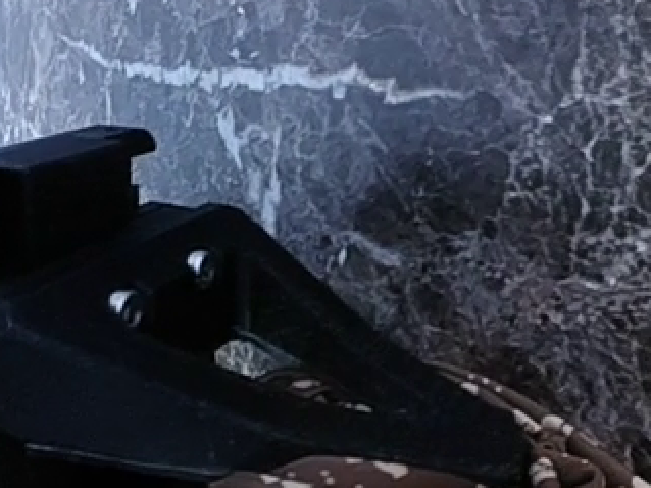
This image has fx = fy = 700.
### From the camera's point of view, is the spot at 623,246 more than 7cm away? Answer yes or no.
yes

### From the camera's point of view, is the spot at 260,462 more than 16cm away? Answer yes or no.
no

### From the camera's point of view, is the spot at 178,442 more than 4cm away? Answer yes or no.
yes

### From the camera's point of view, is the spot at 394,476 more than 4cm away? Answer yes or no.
yes

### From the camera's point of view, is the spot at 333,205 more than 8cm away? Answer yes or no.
yes

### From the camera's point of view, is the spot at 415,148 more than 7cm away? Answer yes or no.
yes

